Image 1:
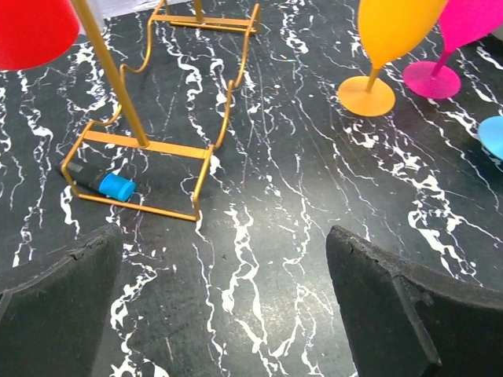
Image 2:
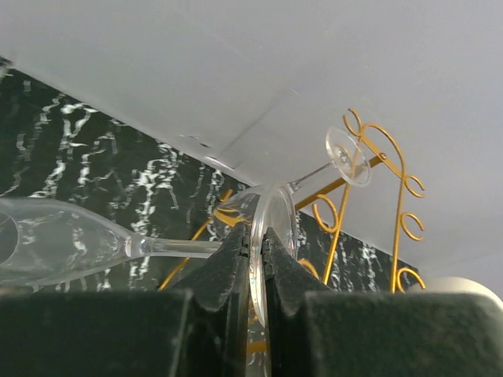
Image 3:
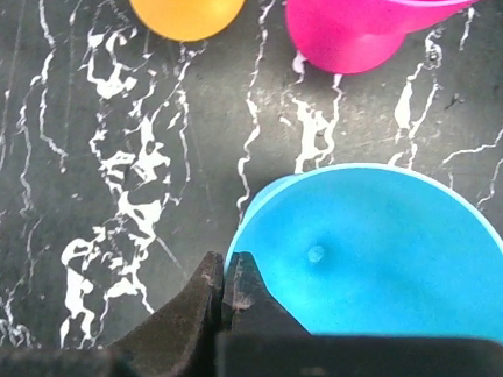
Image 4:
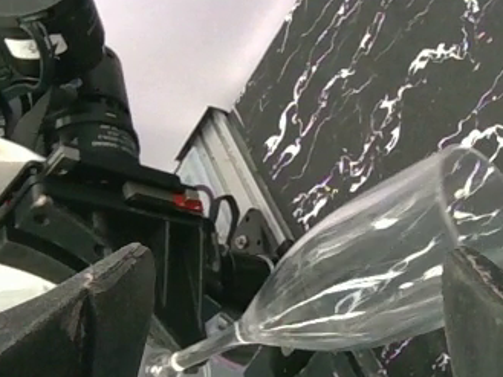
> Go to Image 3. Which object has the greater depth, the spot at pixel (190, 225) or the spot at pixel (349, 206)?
The spot at pixel (190, 225).
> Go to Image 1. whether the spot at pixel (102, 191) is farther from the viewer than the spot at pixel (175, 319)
Yes.
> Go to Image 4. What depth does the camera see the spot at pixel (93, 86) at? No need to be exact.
~397 millimetres.
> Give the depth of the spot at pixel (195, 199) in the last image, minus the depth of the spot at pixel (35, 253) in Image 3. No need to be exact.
57 millimetres.
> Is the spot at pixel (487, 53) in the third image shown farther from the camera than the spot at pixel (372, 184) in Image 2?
No.
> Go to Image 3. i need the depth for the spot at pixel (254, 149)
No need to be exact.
~316 millimetres.
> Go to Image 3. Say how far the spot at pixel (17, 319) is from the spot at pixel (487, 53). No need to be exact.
~343 millimetres.
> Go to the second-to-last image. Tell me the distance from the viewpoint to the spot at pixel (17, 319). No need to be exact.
~330 millimetres.
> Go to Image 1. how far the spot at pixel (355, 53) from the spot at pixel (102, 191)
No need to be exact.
~406 millimetres.
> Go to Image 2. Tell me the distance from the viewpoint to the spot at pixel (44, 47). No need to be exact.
~505 millimetres.
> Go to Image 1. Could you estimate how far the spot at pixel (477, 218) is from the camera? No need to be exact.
~375 millimetres.
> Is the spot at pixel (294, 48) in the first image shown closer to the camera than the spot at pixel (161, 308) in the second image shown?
No.
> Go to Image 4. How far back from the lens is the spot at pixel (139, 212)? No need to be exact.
~359 millimetres.
